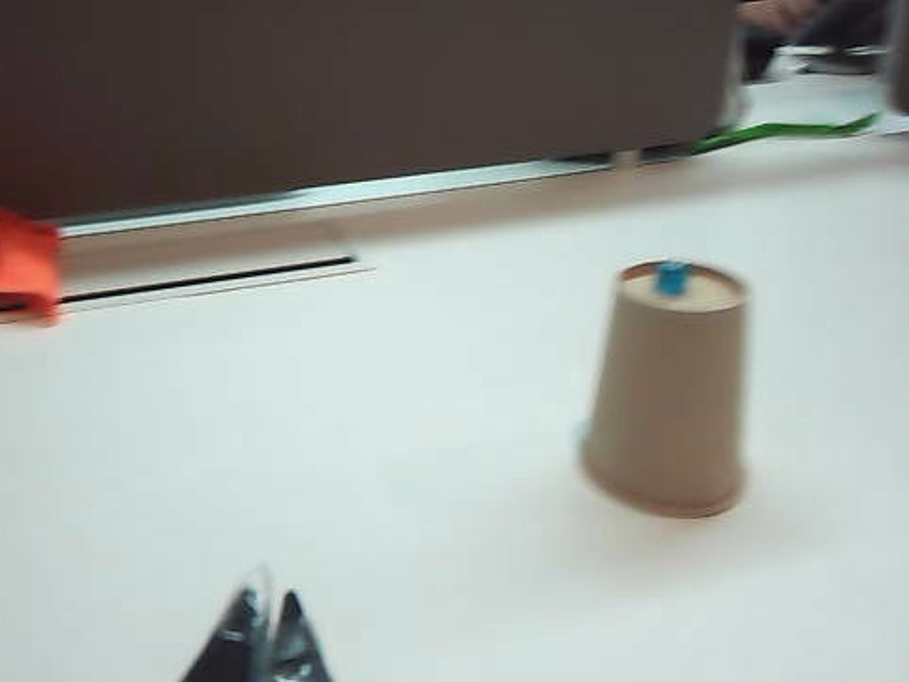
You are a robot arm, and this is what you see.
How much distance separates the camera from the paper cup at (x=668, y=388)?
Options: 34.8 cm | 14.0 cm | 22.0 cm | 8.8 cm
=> 34.8 cm
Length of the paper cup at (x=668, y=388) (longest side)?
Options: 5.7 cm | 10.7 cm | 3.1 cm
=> 10.7 cm
